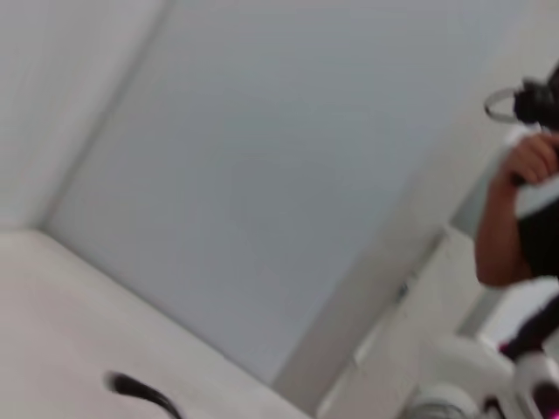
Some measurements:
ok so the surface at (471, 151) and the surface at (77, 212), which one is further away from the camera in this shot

the surface at (471, 151)

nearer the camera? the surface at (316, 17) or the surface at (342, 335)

the surface at (316, 17)

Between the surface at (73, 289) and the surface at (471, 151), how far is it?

approx. 1312 mm

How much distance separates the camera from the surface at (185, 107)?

approx. 704 mm

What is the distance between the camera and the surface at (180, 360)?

approx. 641 mm

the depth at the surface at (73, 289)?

approx. 639 mm

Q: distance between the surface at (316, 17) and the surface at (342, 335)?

approx. 1172 mm

